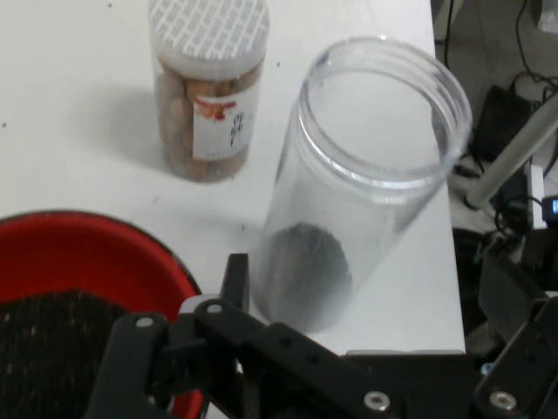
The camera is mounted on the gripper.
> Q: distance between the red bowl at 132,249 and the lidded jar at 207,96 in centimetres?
Taking depth into account, the red bowl at 132,249 and the lidded jar at 207,96 are 9.2 cm apart.
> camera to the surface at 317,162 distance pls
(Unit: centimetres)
Seen from the camera, the surface at 317,162 lies at a depth of 18.8 cm.
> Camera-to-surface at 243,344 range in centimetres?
The z-distance from the camera to the surface at 243,344 is 12.0 cm.
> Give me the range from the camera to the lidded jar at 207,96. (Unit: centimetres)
The depth of the lidded jar at 207,96 is 28.9 cm.
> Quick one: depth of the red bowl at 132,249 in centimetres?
The distance between the lens and the red bowl at 132,249 is 27.8 cm.
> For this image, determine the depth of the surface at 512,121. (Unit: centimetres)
The distance from the camera to the surface at 512,121 is 114.5 cm.
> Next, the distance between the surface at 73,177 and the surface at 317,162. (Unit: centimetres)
The Euclidean distance from the surface at 73,177 to the surface at 317,162 measures 22.5 cm.
